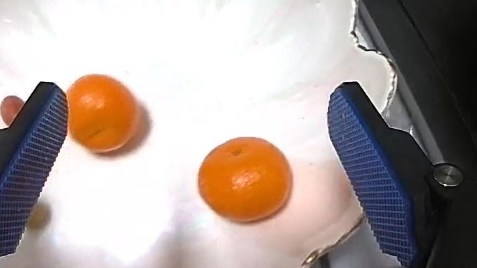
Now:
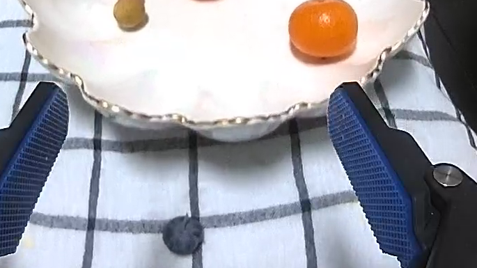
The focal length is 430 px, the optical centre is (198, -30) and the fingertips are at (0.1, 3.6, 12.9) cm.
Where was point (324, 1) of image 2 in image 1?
[241, 150]
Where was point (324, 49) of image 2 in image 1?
[245, 212]
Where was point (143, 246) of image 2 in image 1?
out of view
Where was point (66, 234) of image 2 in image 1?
out of view
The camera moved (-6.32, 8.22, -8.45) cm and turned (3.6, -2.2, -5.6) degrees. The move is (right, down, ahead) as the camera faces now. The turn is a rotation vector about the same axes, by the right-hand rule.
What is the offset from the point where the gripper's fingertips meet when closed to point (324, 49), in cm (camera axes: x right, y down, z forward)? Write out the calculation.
Match in image 1: (245, 212)
Lens distortion: too large to triangulate
Estimated depth ≈ 26.2 cm
Right of the camera ≈ 8.1 cm
Down from the camera ≈ 5.0 cm
From the fingertips = (right, down, depth) - fingertips = (8.1, 5.0, 26.2) - (0.1, 3.6, 12.9) = (8.0, 1.4, 13.3) cm
Between the fingers? no
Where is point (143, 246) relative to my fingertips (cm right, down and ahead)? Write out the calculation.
Match in image 1: out of view, so can't triangulate
Estimated depth ≈ 19.7 cm
Right of the camera ≈ -3.0 cm
Down from the camera ≈ 15.0 cm
From the fingertips = (right, down, depth) - fingertips = (-3.0, 15.0, 19.7) - (0.1, 3.6, 12.9) = (-3.1, 11.4, 6.8) cm
Between the fingers? no
